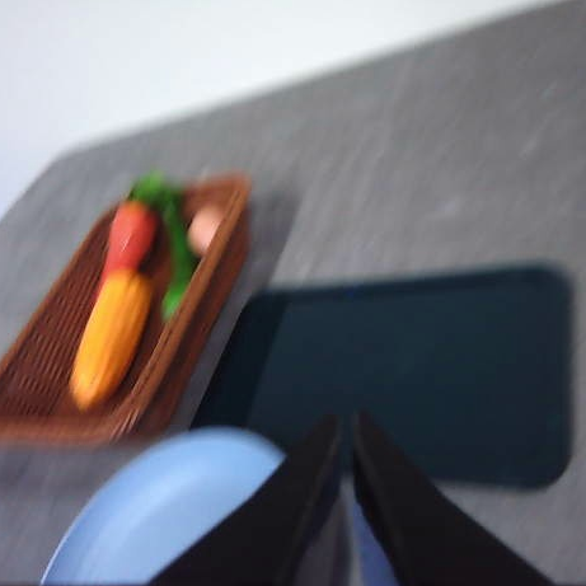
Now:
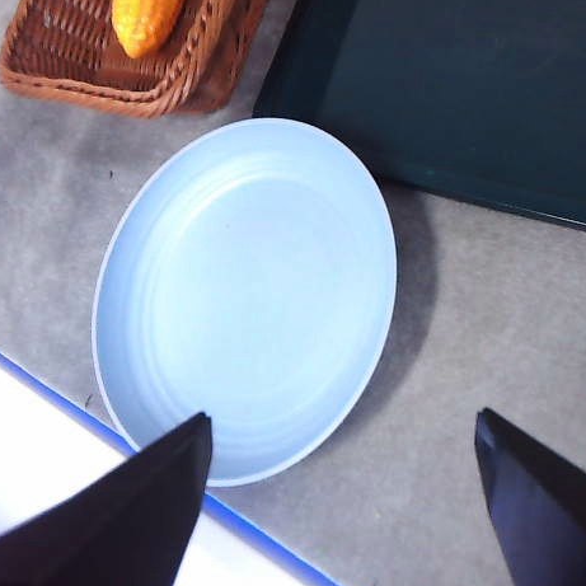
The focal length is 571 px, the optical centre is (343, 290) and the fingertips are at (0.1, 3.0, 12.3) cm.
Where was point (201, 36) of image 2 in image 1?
[150, 377]
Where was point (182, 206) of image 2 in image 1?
[121, 518]
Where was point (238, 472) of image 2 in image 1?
out of view
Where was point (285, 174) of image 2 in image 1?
[216, 474]
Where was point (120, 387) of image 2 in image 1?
out of view
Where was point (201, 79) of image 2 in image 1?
[146, 411]
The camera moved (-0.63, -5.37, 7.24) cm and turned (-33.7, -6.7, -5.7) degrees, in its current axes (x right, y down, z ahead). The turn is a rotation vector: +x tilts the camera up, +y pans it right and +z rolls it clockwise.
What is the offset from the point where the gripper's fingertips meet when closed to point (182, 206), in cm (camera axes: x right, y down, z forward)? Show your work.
Same point in image 1: (121, 518)
Lens distortion: small
Without the rotation = (121, 518) rotated by (33.7, 6.7, 5.7) degrees = (200, 149)
Disparity in y = 149 - 206 = -57 px
Pixels from centre = 149 - 290 = -141 px
Depth = (focal length · move down - pixels from centre · move ahead) / disparity = (571 · (-5.37) - (-141) · 7.24) / (-57) = (-3066.27 - (-1020.84)) / (-57) = -2045.43 / (-57) = 35.9 cm
Right of the camera = (x - centre x) · depth / focal length = (182 - 343) · 35.9 / 571 = -10.1 cm
Down from the camera = (y - centre y) · depth / focal length = (206 - 290) · 35.9 / 571 = -5.3 cm
Offset = (right, down, depth) - fingertips = (-10.1, -5.3, 35.9) - (0.1, 3.0, 12.3) = (-10.2, -8.3, 23.6) cm
Would the fingertips close on that exact spot? no
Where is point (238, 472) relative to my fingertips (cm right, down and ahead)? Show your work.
Same point in image 1: out of view, so can't triangulate
Depth by eye ≈ 27.2 cm
Right of the camera = (x - centre x) · depth / focal length = (238 - 343) · 27.2 / 571 = -5.0 cm
Down from the camera = (y - centre y) · depth / focal length = (472 - 290) · 27.2 / 571 = 8.7 cm
Offset = (right, down, depth) - fingertips = (-5.0, 8.7, 27.2) - (0.1, 3.0, 12.3) = (-5.1, 5.7, 14.9) cm
Would the fingertips close on that exact spot? no
